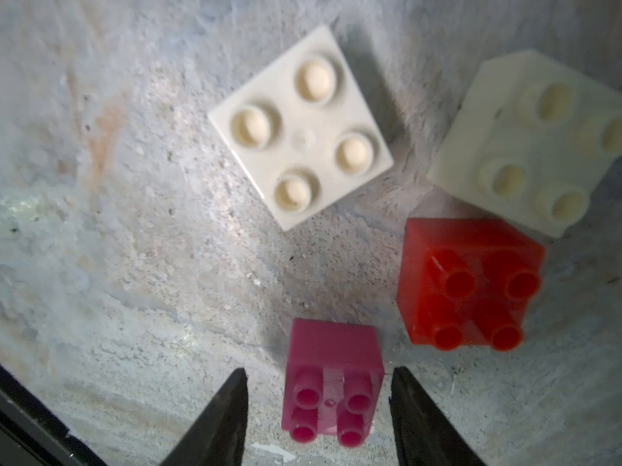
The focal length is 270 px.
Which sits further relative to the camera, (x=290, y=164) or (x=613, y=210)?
(x=613, y=210)

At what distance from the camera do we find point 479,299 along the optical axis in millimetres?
76

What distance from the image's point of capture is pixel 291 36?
69mm

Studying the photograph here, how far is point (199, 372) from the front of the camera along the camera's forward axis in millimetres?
116

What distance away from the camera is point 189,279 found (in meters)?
0.099

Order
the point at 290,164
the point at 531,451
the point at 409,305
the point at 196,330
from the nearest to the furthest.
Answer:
1. the point at 290,164
2. the point at 409,305
3. the point at 196,330
4. the point at 531,451

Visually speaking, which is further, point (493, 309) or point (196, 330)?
point (196, 330)

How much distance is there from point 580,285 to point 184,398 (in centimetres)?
16.1

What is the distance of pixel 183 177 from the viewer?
84 millimetres

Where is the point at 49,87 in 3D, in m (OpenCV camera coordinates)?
(-0.072, -0.037, 0.076)

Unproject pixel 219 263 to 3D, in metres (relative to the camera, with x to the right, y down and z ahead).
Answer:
(-0.031, 0.010, 0.096)

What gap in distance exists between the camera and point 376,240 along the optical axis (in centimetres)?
9.0

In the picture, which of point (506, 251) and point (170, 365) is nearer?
point (506, 251)

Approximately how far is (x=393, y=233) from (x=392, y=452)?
10.9cm

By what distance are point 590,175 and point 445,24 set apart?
0.048 meters

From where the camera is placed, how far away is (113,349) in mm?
112

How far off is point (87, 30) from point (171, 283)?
72 mm

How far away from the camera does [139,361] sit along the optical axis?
0.115 m

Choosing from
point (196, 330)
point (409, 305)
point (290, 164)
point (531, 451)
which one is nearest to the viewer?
point (290, 164)

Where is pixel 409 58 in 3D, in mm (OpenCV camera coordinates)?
(26, -43, 70)

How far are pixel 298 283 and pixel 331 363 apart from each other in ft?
0.087

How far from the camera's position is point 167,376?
11.8 cm
